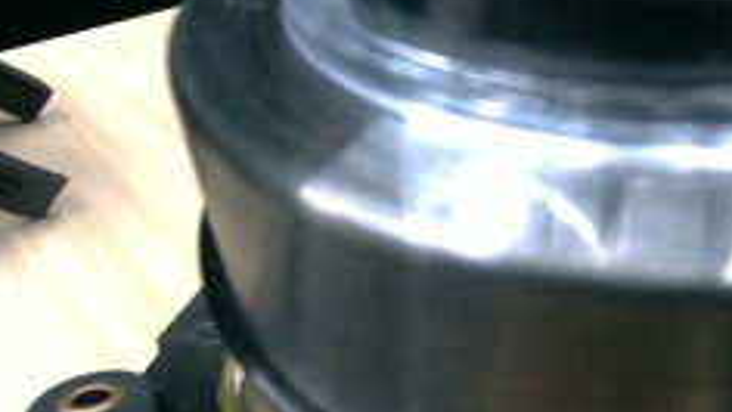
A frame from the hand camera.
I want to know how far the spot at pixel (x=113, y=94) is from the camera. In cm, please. ~42.7cm.
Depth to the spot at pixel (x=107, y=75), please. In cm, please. ~44.5cm.
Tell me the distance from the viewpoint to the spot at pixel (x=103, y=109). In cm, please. ~41.2cm.
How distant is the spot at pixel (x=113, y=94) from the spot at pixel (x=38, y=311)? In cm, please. ~17.9cm.
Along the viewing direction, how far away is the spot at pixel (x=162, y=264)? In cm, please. ~30.5cm.
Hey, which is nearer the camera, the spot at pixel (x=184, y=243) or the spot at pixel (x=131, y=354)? The spot at pixel (x=131, y=354).
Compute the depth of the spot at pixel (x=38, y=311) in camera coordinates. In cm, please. ~28.6cm.
